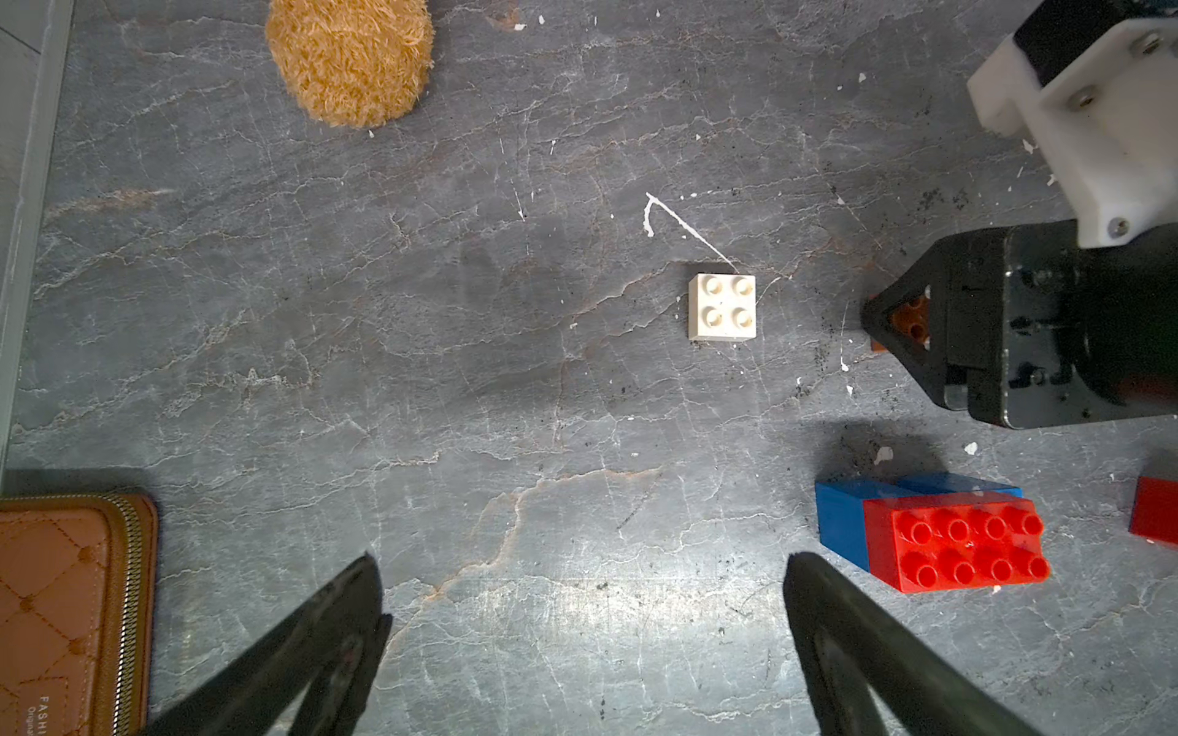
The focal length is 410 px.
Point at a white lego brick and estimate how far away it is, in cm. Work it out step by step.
Position in the image: (721, 295)
Edge pixels: (688, 307), (754, 307)
Span in the image = 754 - 688 = 66 px
Actual span ≈ 3.5 cm
Depth = focal length * actual span / span in the image = 410 * 3.5 / 66 = 21.7 cm
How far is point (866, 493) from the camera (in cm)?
20.3
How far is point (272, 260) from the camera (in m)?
0.23
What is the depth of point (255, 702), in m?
0.06
